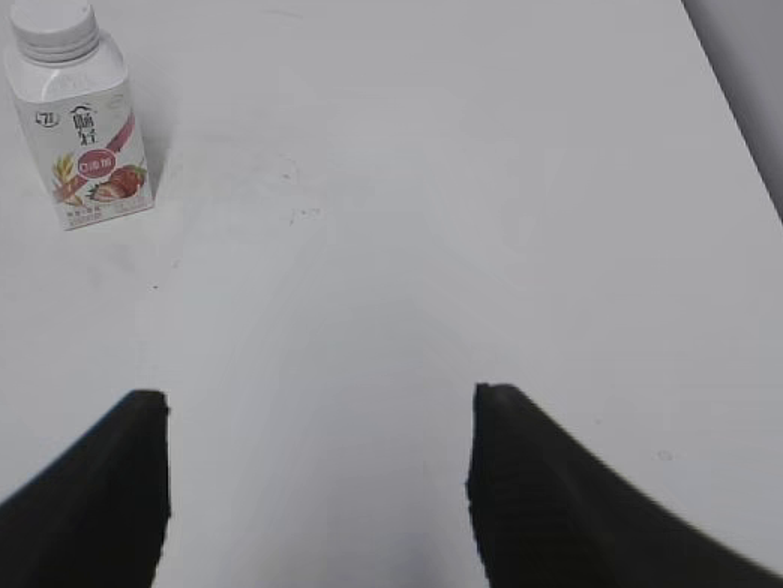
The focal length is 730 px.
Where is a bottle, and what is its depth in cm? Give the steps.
Location: (80, 143)
Edges: (18, 119), (127, 90)
Span in pixels = √((127 - 18)² + (119 - 90)²) = 113 px
True span ≈ 5.4 cm
Distance from the camera = focal length × true span / span in pixels = 730 × 5.4 / 113 = 34.9 cm
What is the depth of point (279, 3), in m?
0.58
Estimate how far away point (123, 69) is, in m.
0.37
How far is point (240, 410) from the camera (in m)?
0.37
